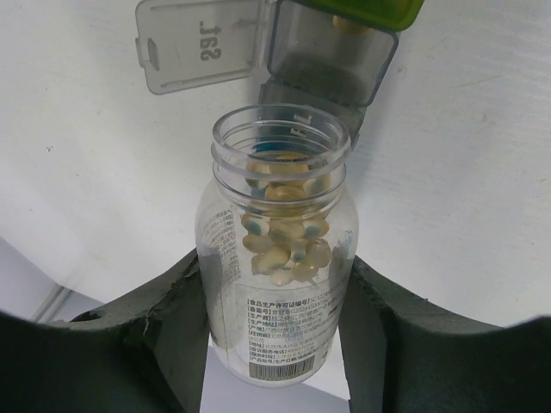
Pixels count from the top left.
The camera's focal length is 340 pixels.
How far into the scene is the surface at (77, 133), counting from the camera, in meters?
around 0.234 meters

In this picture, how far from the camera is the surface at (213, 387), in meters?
around 0.662 meters

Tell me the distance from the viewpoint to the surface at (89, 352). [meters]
around 0.051 meters

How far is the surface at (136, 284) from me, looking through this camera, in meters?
around 0.487 meters

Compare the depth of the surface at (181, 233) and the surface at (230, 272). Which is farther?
the surface at (181, 233)

